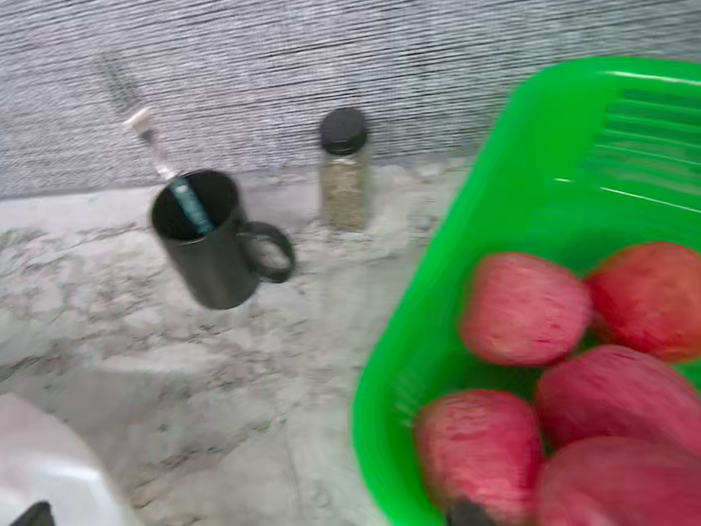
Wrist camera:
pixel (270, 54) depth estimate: 43.0 centimetres
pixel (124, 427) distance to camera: 32.7 centimetres
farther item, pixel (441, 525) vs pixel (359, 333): Pixel (359, 333)
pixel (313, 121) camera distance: 48.3 centimetres
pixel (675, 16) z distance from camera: 43.0 centimetres
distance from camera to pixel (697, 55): 45.5 centimetres
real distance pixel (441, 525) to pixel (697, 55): 44.6 centimetres
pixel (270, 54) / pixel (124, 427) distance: 36.7 centimetres
